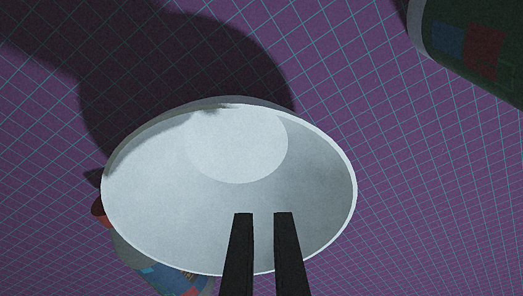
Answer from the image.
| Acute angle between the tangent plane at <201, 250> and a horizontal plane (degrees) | 70° |
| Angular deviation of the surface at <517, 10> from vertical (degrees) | 0° |
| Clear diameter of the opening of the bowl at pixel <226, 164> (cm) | 12 centimeters |
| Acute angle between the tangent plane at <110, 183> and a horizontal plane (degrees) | 75° |
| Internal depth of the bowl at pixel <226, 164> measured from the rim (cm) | 6 centimeters |
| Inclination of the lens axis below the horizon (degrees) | 53° |
